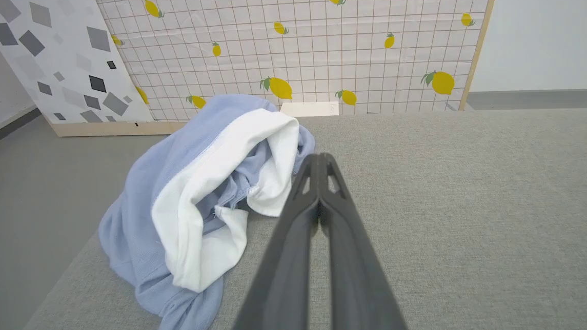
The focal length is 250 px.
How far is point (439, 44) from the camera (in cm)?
77.0
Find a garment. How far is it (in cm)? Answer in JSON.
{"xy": [171, 231], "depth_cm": 20.4}
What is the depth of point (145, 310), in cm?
20.7
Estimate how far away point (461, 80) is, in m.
0.829
